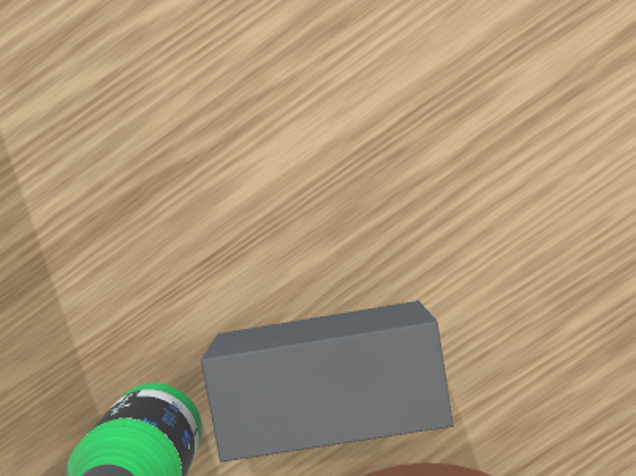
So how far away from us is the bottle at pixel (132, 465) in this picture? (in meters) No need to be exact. ~0.33 meters
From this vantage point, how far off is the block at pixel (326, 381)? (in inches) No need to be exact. ~14 inches
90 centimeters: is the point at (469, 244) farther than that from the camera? no
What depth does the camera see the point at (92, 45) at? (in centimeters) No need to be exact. ~41 centimeters
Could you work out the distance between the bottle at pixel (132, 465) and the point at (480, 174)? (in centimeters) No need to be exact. ~22 centimeters
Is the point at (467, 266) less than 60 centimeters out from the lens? yes
